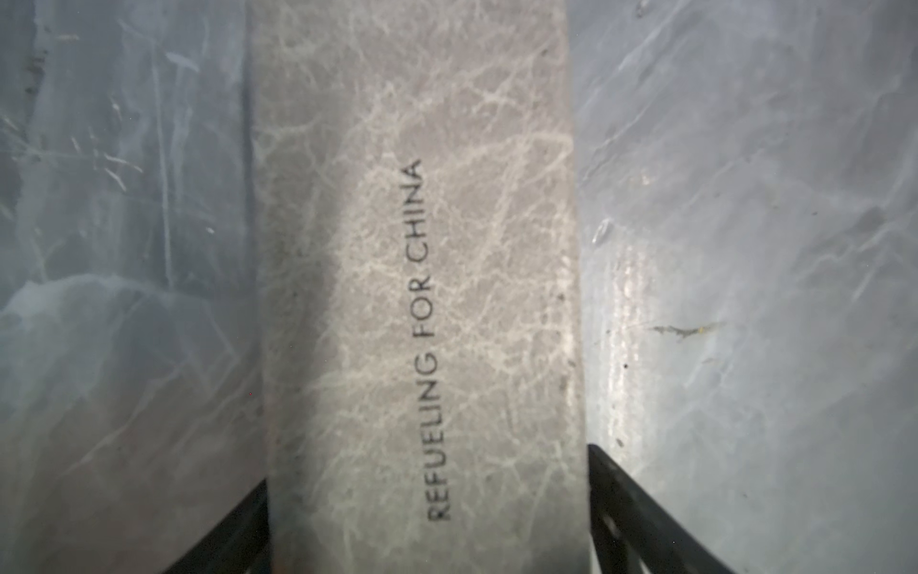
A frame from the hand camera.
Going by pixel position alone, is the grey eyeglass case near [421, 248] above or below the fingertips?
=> above
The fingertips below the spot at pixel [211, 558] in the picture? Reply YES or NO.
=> NO
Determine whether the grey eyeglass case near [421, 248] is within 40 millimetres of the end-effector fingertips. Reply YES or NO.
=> NO
